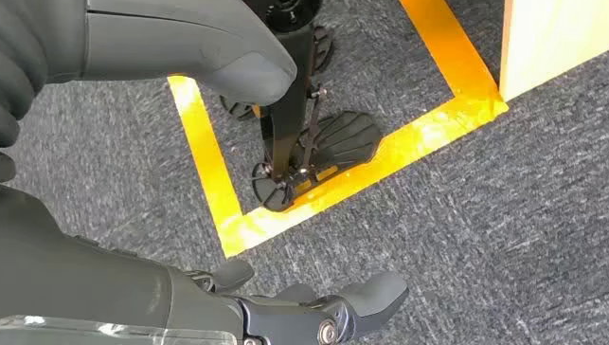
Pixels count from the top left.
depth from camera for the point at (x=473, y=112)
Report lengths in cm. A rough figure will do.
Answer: 63 cm
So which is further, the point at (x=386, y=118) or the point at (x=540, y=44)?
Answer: The point at (x=386, y=118)
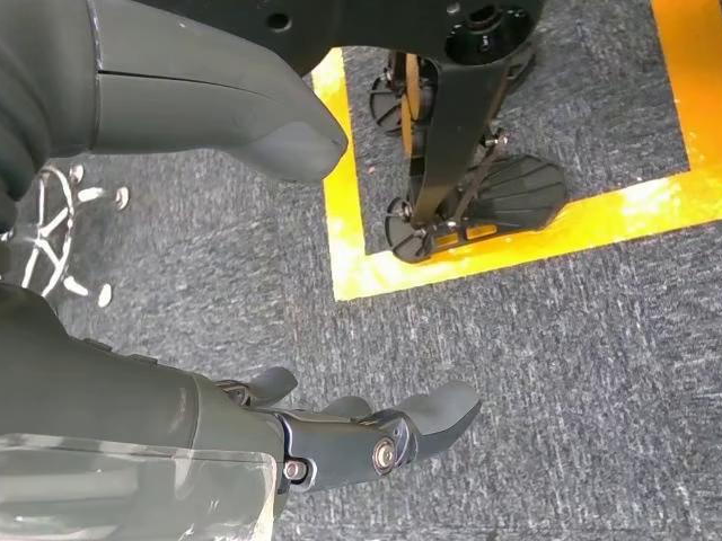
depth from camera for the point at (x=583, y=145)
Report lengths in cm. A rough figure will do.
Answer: 60 cm
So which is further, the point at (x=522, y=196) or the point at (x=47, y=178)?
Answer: The point at (x=47, y=178)
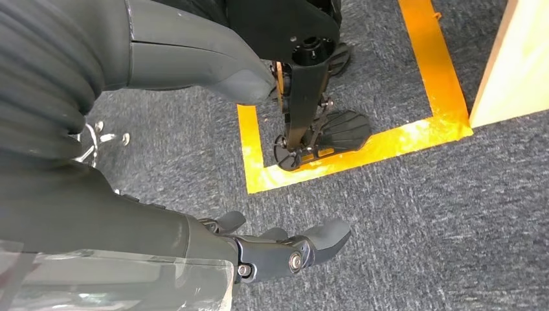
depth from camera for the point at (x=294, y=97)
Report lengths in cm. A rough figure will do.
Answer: 41 cm
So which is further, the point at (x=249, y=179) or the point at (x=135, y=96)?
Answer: The point at (x=135, y=96)
